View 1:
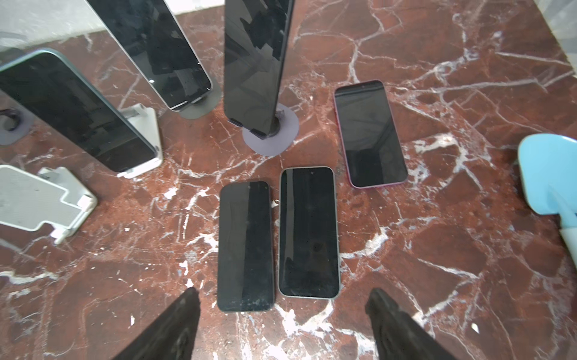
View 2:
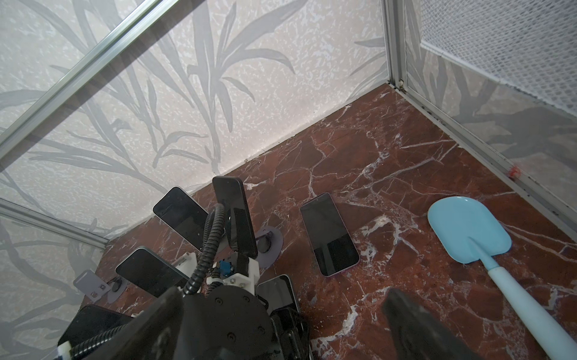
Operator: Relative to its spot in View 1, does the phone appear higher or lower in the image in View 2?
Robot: lower
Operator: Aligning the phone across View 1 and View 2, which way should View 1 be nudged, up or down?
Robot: down
